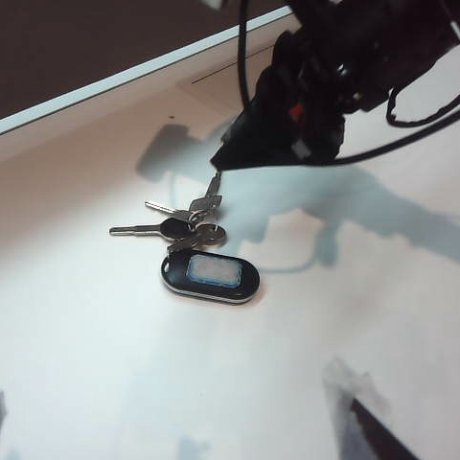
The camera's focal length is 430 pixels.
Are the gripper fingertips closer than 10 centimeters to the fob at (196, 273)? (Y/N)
N
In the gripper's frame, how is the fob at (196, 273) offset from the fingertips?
right: 0.1 centimeters, then down: 9.1 centimeters, then forward: 18.3 centimeters
